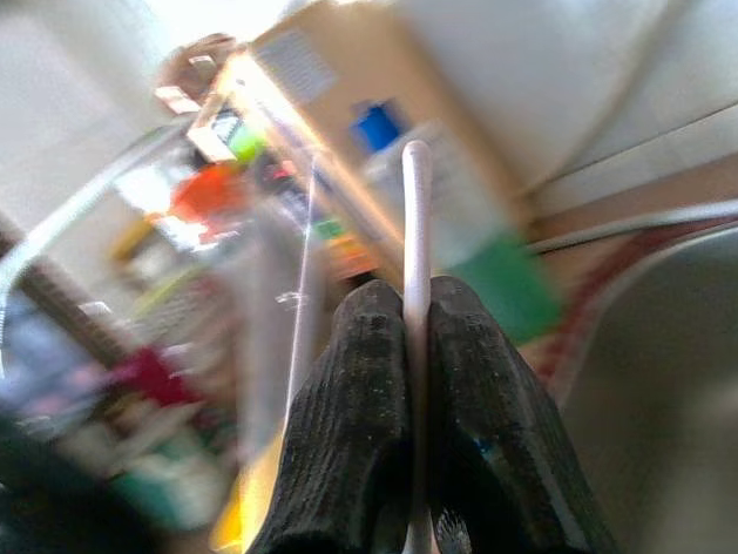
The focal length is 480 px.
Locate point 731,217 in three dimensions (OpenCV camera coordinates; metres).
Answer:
(0.229, -0.038, 0.298)

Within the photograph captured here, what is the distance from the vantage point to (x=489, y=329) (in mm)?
72

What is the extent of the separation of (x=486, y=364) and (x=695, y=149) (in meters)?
0.384

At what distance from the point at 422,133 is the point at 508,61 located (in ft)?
0.511

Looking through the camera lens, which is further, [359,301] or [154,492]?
[154,492]

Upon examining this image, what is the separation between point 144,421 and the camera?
42.8cm

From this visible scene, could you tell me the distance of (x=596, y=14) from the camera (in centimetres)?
33.3

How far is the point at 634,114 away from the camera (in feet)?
1.197

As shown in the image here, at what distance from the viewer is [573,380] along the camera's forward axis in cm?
30.3

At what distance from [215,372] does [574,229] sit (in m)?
0.347

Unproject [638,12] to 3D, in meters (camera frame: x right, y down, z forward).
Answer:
(0.183, -0.179, 0.317)

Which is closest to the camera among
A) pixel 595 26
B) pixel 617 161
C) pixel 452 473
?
pixel 452 473

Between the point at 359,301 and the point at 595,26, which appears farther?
the point at 595,26

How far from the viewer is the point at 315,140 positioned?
0.331 metres

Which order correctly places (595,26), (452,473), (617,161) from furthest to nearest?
(617,161) → (595,26) → (452,473)

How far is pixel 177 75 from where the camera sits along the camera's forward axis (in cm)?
48.1

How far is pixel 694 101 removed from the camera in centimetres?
33.6

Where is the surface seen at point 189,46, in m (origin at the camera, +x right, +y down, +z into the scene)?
(-0.187, -0.240, 0.486)

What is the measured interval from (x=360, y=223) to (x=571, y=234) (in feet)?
0.591

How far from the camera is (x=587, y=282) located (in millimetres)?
353

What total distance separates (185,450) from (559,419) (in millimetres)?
442

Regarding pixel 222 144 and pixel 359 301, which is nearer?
pixel 359 301

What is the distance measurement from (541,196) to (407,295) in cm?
41.4
